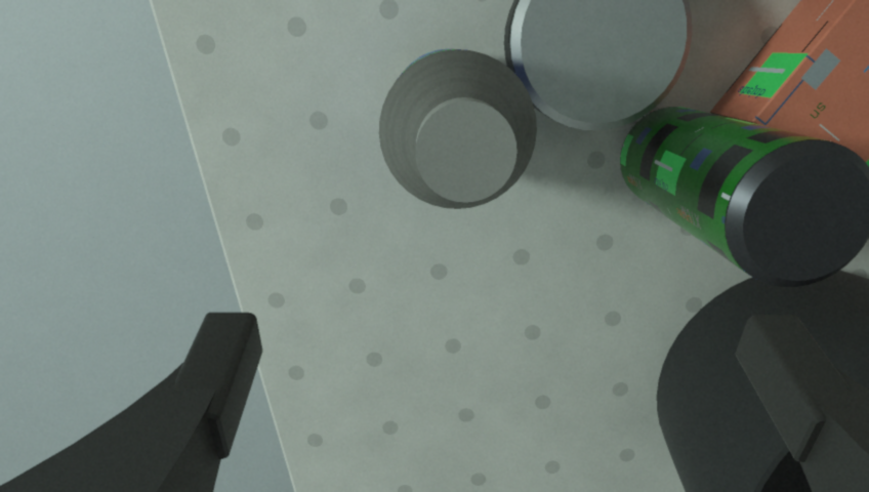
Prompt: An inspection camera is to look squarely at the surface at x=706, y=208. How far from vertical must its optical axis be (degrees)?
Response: 90 degrees

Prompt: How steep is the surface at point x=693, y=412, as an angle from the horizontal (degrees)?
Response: 85 degrees

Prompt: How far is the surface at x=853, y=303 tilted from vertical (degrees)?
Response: 5 degrees

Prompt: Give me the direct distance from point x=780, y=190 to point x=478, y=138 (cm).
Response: 11 centimetres

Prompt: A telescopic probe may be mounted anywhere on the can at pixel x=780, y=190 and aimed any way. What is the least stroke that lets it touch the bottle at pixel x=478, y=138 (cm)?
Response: 7 centimetres

